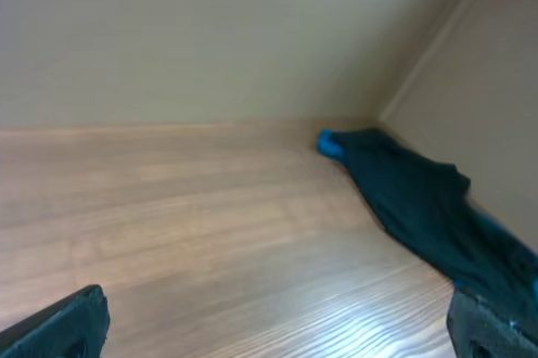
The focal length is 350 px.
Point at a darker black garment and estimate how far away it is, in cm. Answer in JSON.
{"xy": [413, 188], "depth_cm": 86.7}
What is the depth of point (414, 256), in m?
0.713
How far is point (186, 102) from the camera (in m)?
0.775
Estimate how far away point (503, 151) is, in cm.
88.9
